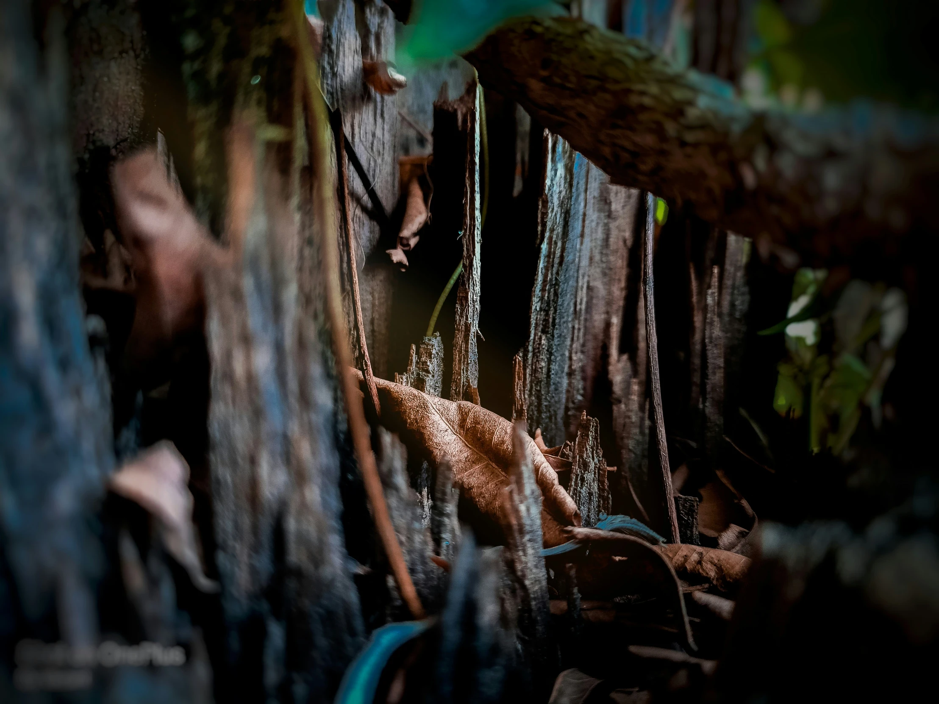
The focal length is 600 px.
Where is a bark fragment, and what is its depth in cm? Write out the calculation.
Position in the image: (528, 558)
Edge pixels: (515, 423), (541, 680)
Size in pixels = √((541 − 515)² + (680 − 423)²) = 258 px
Real size ≈ 7.6 cm
Depth = focal length × real size ÷ size in pixels = 600 × 7.6 ÷ 258 = 17.7 cm
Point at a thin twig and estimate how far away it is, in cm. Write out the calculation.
Position in the image: (654, 365)
Edge pixels: (648, 193), (673, 540)
Size in pixels = √((673 − 648)² + (540 − 193)²) = 348 px
Real size ≈ 15.6 cm
Depth = focal length × real size ÷ size in pixels = 600 × 15.6 ÷ 348 = 26.9 cm
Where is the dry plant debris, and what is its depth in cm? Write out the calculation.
Position in the image: (472, 450)
Edge pixels: (358, 374), (579, 524)
Size in pixels = √((579 − 358)² + (524 − 374)²) = 267 px
Real size ≈ 10.7 cm
Depth = focal length × real size ÷ size in pixels = 600 × 10.7 ÷ 267 = 24.0 cm
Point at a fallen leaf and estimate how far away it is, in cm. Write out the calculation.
Position in the image: (159, 253)
Edge pixels: (146, 148), (169, 344)
Size in pixels = √((169 − 146)² + (344 − 148)²) = 197 px
Real size ≈ 5.2 cm
Depth = focal length × real size ÷ size in pixels = 600 × 5.2 ÷ 197 = 15.8 cm
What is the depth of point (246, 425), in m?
0.155
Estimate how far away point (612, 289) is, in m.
0.285
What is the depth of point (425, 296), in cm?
29.7
